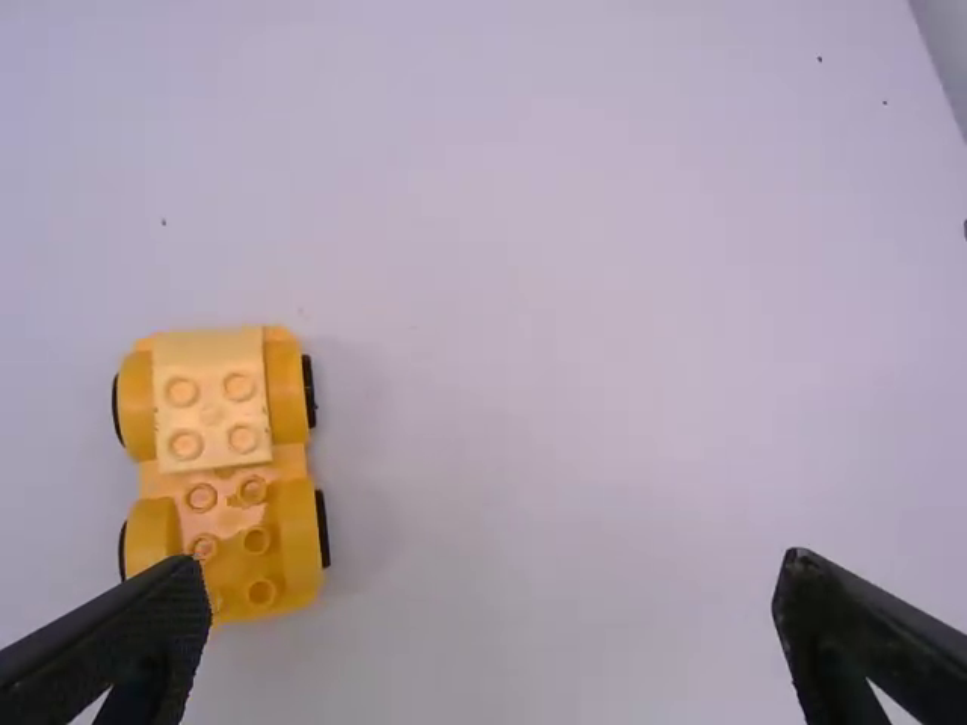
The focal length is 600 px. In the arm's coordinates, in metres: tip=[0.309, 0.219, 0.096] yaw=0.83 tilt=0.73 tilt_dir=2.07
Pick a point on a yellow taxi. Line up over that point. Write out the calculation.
Yellow taxi: at (212, 394)
Where the gripper would land: (391, 542)
Offset right in the image ≈ -0.060 m
Offset up in the image ≈ 0.047 m
Image right, in the arm's axes = (cos(yaw), sin(yaw)) = (cos(0.83), sin(0.83)) = (0.675, 0.738)
Image up, in the arm's axes = (-sin(yaw), cos(yaw)) = (-0.738, 0.675)
Move = offset right · image right + offset up · image up = -0.060 · (0.675, 0.738) + 0.047 · (-0.738, 0.675) = (-0.075, -0.013) m
New position = tip + move = (0.309, 0.219) + (-0.075, -0.013) = (0.234, 0.206) m
Length of the move = √((-0.075)² + (-0.013)²) = 0.076 m
Lined up before moving (within 0.02 m)? 0.076 ≥ 0.02, so no
